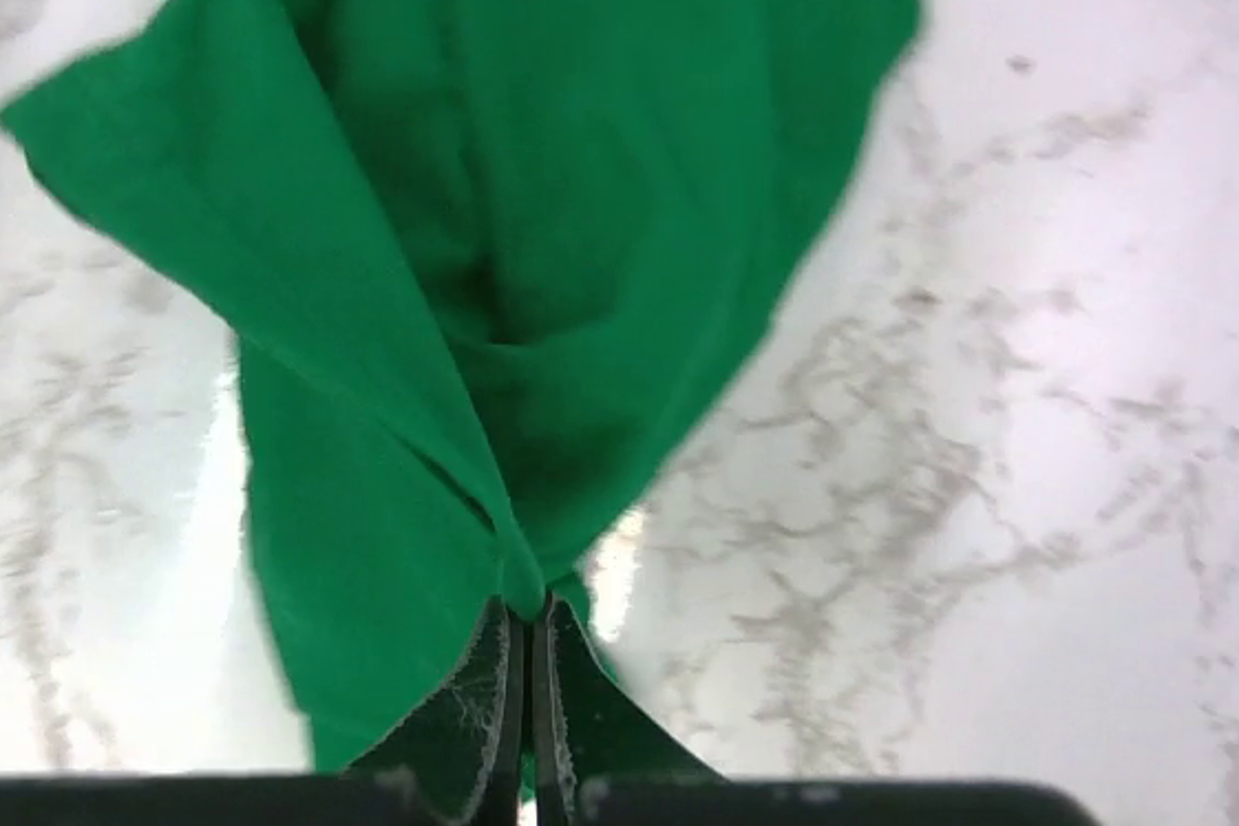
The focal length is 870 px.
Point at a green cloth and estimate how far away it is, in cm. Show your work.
Pixel: (498, 210)
Edge pixels: (242, 379), (900, 51)
Apparent span = sqrt((900 - 242)^2 + (379 - 51)^2) = 735 px
Actual span ≈ 23.2 cm
Distance = focal length * actual span / apparent span = 870 * 23.2 / 735 = 27.5 cm
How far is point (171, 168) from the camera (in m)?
0.225
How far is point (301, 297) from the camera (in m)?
0.215
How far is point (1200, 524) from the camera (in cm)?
29.0
